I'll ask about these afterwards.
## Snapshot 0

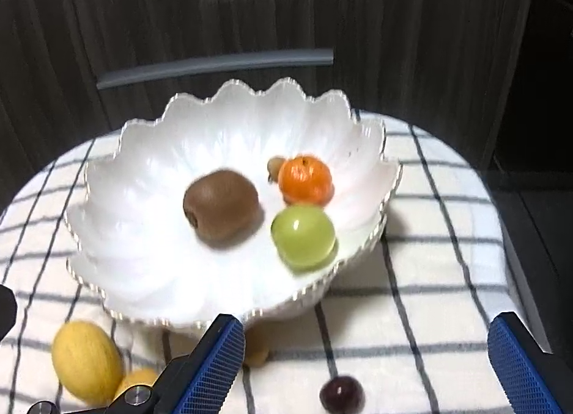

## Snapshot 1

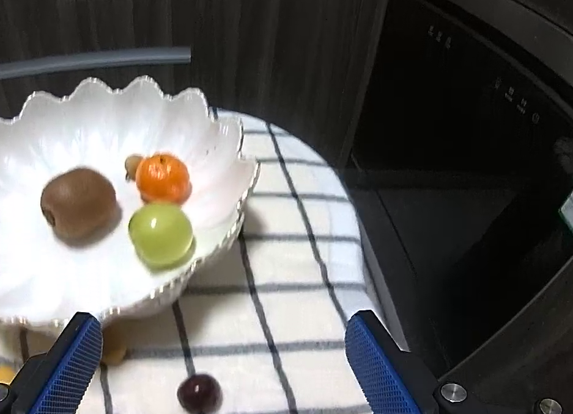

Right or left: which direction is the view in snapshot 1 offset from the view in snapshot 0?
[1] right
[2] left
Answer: 1
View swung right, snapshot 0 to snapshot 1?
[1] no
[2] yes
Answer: 2
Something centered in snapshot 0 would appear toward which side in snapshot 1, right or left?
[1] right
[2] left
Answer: 2
